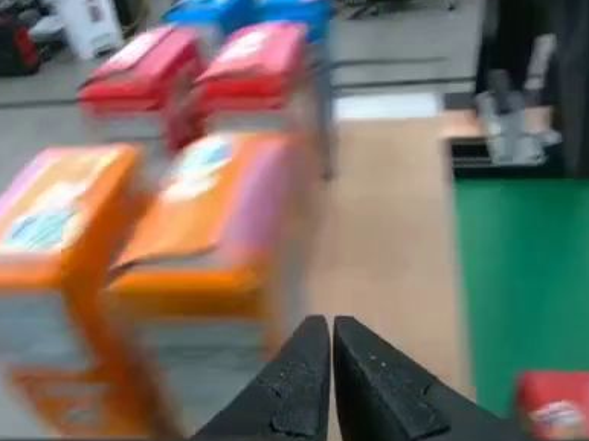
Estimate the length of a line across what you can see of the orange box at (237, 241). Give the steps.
True size ≈ 8.6 cm
Edges: (161, 367), (295, 148)
Size in pixels = √((295 − 161)² + (367 − 148)²) = 257 px
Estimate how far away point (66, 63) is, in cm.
352.3
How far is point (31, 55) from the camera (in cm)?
336.0
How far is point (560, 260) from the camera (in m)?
0.473
